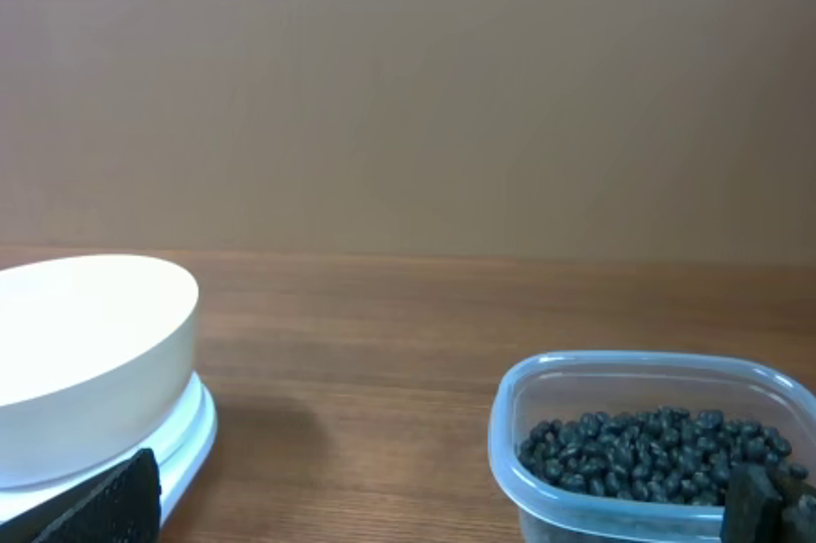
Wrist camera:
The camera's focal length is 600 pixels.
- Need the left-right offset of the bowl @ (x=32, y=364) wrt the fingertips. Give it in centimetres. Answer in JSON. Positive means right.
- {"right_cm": -26.8}
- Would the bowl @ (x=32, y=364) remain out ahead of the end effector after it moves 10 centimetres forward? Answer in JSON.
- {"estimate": true}
